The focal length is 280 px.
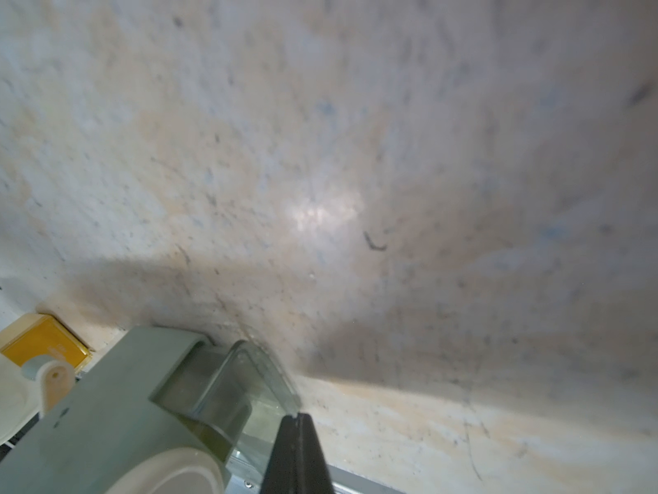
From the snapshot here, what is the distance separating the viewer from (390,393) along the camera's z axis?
8.6 cm

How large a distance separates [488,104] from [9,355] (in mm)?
280

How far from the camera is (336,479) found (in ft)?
0.481

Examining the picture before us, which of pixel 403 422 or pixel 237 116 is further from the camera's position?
pixel 403 422

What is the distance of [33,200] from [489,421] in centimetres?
16.9

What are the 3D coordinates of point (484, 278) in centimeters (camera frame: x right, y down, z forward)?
(2.8, 0.5, 5.4)

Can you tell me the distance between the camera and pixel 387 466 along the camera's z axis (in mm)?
122

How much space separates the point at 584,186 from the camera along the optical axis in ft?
0.137

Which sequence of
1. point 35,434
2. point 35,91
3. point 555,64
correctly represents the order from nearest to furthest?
1. point 555,64
2. point 35,91
3. point 35,434

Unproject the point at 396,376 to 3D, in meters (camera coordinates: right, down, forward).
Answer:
(0.018, 0.034, 0.079)

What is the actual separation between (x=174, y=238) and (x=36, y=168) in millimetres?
56

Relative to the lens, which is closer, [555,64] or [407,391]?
[555,64]

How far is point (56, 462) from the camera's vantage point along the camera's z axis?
7.8 centimetres

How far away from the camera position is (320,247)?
0.062 m

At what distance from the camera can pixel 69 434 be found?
85mm

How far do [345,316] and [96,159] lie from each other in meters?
0.078

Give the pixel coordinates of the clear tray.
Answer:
(251, 384)

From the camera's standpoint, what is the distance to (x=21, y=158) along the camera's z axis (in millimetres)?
81
